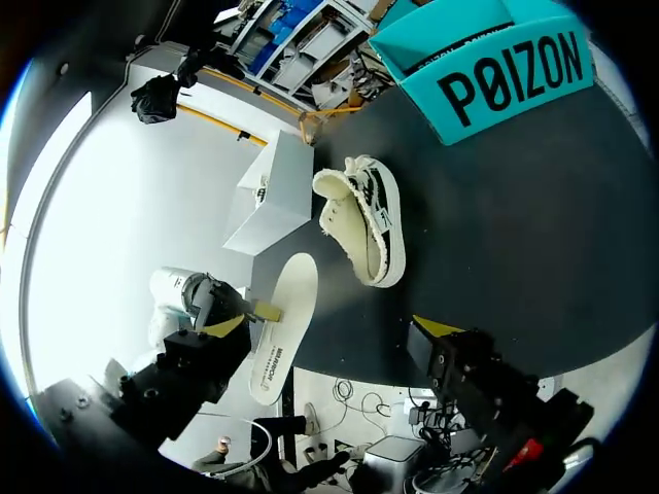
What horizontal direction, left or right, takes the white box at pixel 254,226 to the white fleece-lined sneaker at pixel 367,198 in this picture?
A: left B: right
B
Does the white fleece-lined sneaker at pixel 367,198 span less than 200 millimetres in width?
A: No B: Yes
B
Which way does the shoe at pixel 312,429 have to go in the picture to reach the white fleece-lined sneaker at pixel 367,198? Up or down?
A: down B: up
B
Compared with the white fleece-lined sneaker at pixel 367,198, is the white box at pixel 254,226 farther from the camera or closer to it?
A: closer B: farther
B
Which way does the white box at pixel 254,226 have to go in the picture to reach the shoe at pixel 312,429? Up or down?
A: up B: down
B
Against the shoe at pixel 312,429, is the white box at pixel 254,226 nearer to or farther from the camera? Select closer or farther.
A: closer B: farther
A
